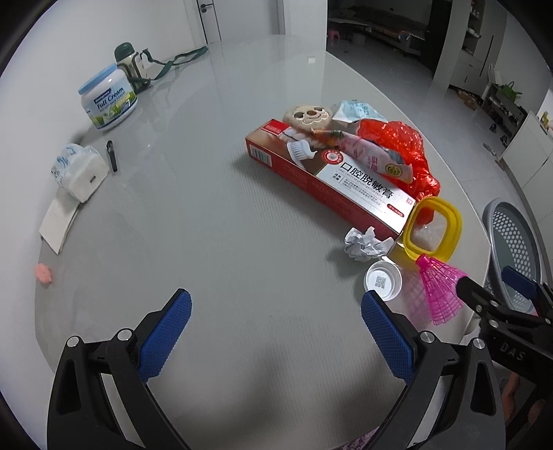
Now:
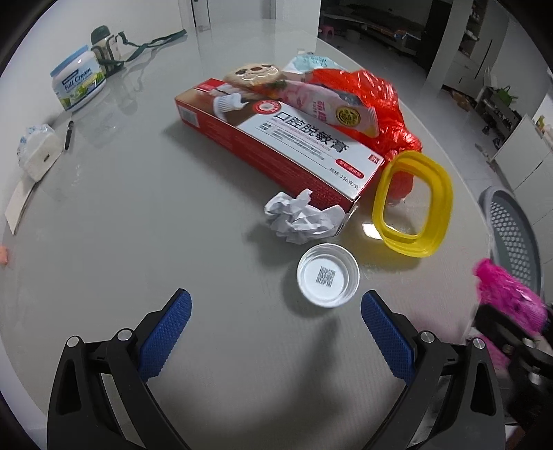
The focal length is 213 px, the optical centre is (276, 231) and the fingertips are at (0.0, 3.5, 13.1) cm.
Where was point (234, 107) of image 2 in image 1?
[307, 156]
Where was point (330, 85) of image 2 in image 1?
[376, 137]
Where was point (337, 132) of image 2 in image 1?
[384, 180]
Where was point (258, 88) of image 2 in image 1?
[319, 135]
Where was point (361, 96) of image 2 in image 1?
[400, 149]
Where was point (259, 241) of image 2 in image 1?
[336, 260]
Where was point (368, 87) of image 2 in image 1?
[403, 139]
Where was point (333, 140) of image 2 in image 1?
[383, 188]
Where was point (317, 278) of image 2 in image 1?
[375, 283]
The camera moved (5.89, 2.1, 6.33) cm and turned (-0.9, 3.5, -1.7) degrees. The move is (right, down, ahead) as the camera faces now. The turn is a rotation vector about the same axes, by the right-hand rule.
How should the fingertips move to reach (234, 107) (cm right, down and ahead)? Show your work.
Match in image 1: (307, 156)
Lens distortion: too large to triangulate
Estimated depth ≈ 15.8 cm
Right of the camera ≈ -3.6 cm
Down from the camera ≈ -10.7 cm
From the fingertips = (right, down, depth) - fingertips = (-3.6, -10.7, 15.8) - (0.0, 3.5, 13.1) = (-3.6, -14.2, 2.7) cm
Is that point where the fingertips would close? no
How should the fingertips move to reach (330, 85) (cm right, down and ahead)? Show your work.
Match in image 1: (376, 137)
Lens distortion: too large to triangulate
Estimated depth ≈ 15.2 cm
Right of the camera ≈ 4.8 cm
Down from the camera ≈ -13.0 cm
From the fingertips = (right, down, depth) - fingertips = (4.8, -13.0, 15.2) - (0.0, 3.5, 13.1) = (4.8, -16.5, 2.1) cm
Is that point where the fingertips would close? no
